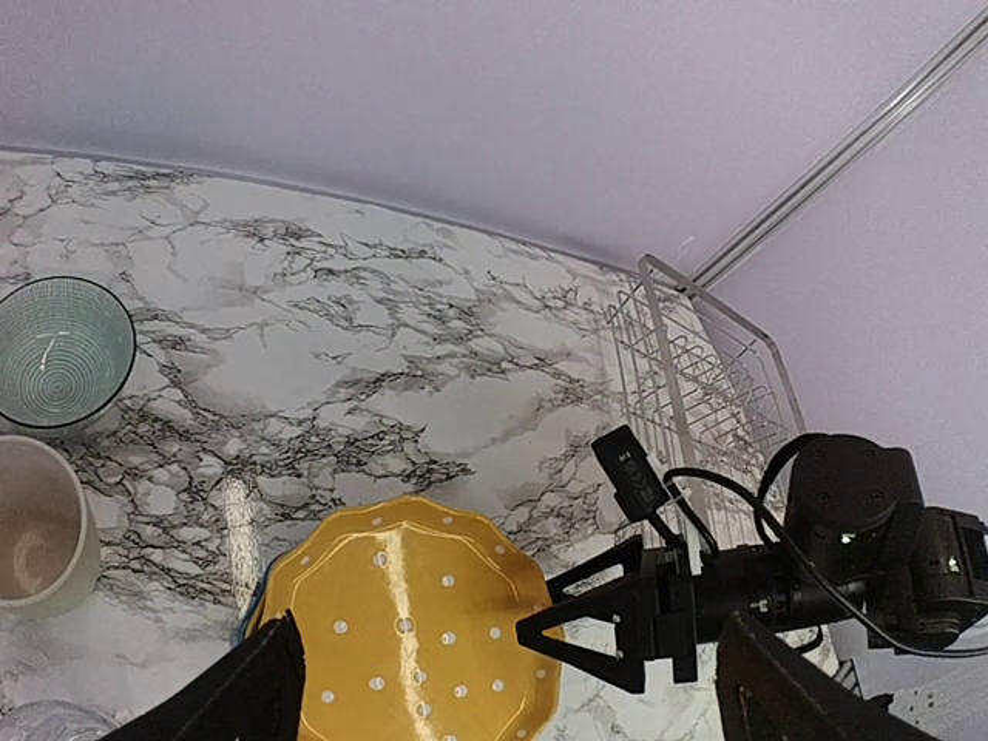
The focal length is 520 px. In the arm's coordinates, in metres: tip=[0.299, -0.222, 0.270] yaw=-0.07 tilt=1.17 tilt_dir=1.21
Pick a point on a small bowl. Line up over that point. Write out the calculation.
Small bowl: pixel (67, 331)
Where the gripper would land: (277, 682)
Gap right in the image ≈ -0.207 m
Gap up in the image ≈ 0.185 m
Image right, in the arm's axes = (cos(yaw), sin(yaw)) = (cos(-0.07), sin(-0.07)) = (0.998, -0.070)
Image up, in the arm's axes = (-sin(yaw), cos(yaw)) = (0.070, 0.998)
Move = gap right * image right + gap up * image up = -0.207 * (0.998, -0.070) + 0.185 * (0.070, 0.998) = (-0.194, 0.199) m
Target = tip + move = (0.299, -0.222) + (-0.194, 0.199) = (0.105, -0.023) m
Distance to move = sqrt((-0.194)^2 + 0.199^2) = 0.278 m
Lined up already (within 0.02 m)? 0.278 >= 0.02, so no
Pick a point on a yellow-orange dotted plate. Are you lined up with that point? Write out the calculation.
Yellow-orange dotted plate: pixel (406, 593)
Where the gripper would land: (277, 682)
Gap right in the image ≈ 0.068 m
Gap up in the image ≈ 0.066 m
Image right, in the arm's axes = (cos(yaw), sin(yaw)) = (cos(-0.07), sin(-0.07)) = (0.998, -0.070)
Image up, in the arm's axes = (-sin(yaw), cos(yaw)) = (0.070, 0.998)
Move = gap right * image right + gap up * image up = 0.068 * (0.998, -0.070) + 0.066 * (0.070, 0.998) = (0.072, 0.061) m
Target = tip + move = (0.299, -0.222) + (0.072, 0.061) = (0.371, -0.161) m
Distance to move = sqrt(0.072^2 + 0.061^2) = 0.094 m
Lined up (within 0.02 m)? 0.094 >= 0.02, so no
